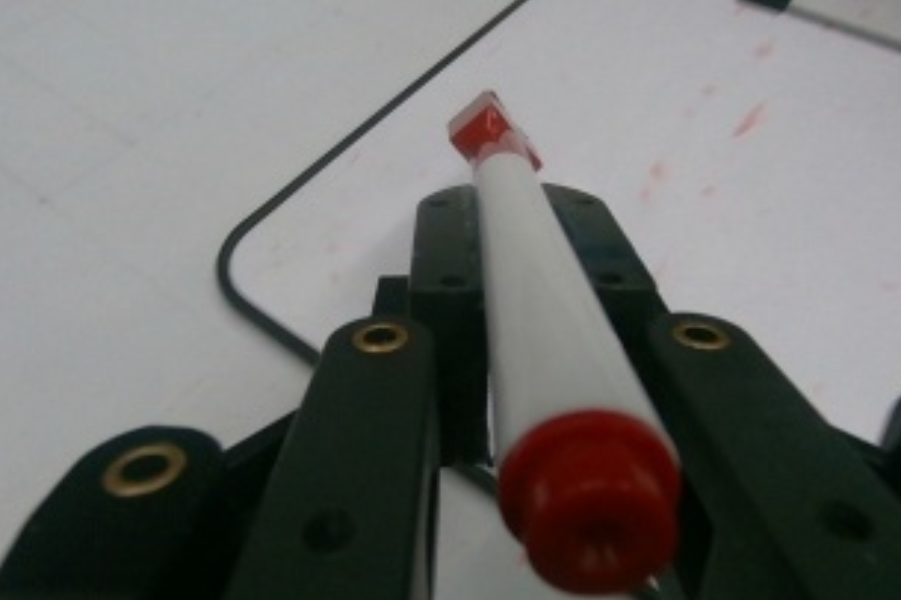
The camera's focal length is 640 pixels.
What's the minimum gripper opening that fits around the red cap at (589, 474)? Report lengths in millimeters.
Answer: Close to 16 millimeters.
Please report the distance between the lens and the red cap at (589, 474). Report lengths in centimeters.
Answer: Maybe 5.7 centimeters.
